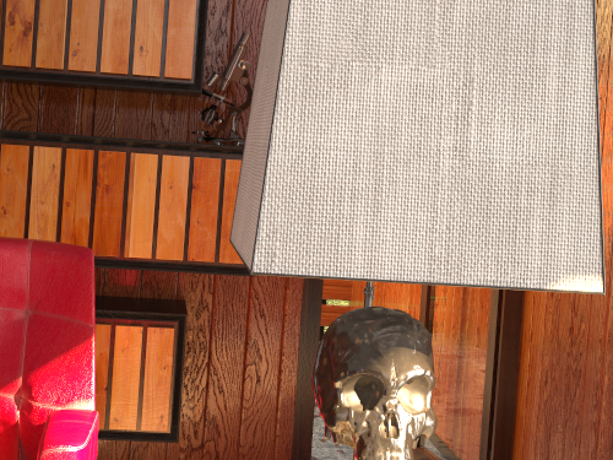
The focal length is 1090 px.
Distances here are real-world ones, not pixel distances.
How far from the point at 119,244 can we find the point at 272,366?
28.6 inches

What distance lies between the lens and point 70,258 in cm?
239

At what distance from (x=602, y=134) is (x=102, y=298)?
161 cm

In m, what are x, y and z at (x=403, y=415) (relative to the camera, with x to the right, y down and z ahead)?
(0.09, 0.18, 1.07)

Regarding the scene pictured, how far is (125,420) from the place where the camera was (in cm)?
326

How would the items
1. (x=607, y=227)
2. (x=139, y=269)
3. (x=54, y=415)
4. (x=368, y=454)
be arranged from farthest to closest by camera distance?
(x=139, y=269), (x=607, y=227), (x=54, y=415), (x=368, y=454)

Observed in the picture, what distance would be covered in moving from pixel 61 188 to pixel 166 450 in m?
0.97

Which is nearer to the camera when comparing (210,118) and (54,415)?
(54,415)

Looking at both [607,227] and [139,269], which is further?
[139,269]

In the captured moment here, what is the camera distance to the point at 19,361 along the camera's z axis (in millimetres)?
2410

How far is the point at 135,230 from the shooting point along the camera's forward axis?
322cm

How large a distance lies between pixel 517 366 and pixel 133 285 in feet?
4.33

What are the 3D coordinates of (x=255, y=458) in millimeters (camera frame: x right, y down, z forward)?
(-169, 753, 3642)

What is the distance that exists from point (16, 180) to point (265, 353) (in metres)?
1.01

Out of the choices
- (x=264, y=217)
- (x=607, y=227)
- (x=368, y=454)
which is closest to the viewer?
(x=264, y=217)

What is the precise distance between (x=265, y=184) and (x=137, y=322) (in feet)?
7.88

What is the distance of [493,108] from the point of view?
96cm

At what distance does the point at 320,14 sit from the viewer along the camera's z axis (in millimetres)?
939

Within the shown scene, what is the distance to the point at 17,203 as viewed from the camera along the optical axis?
10.4 feet

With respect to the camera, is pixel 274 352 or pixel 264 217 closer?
pixel 264 217

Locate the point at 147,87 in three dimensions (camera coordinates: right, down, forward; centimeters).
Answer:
(-47, -42, 321)

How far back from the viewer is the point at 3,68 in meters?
3.16

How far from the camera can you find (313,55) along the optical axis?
0.94 meters
